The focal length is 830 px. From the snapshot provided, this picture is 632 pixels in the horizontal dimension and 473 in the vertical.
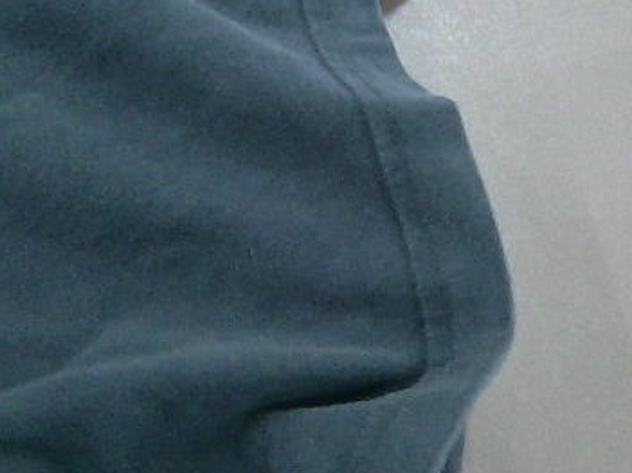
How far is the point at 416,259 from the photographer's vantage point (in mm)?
203

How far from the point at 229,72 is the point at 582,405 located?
124 mm

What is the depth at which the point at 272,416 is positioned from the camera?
188 millimetres

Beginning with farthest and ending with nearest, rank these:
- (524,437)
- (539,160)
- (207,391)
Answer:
(539,160), (524,437), (207,391)

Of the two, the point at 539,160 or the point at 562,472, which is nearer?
the point at 562,472

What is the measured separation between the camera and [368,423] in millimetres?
180

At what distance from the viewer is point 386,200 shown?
0.680 ft

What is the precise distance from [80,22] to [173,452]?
4.62 inches

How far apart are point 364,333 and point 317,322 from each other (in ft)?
0.038

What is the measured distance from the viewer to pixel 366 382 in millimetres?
192

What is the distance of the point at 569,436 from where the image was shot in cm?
20.8

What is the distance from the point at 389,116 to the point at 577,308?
0.072m

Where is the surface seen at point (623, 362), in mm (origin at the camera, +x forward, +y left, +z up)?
(216, -80, -33)

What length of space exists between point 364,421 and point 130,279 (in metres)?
0.068

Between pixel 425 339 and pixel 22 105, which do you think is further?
pixel 22 105

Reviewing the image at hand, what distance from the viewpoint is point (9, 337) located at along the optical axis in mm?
198

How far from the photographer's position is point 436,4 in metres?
0.256

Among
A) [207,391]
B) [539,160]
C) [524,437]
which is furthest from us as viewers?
[539,160]

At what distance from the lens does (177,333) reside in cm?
19.8

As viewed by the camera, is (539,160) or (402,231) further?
(539,160)

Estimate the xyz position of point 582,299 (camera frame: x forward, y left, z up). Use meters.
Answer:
(0.222, -0.071, -0.017)

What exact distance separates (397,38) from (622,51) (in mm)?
68

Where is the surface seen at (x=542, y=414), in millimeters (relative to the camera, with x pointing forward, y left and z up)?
(210, -57, -45)
